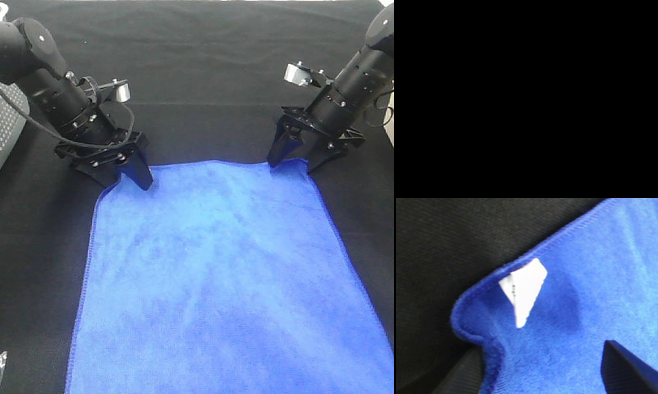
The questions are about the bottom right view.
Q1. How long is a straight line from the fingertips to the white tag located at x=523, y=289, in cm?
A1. 3.8 cm

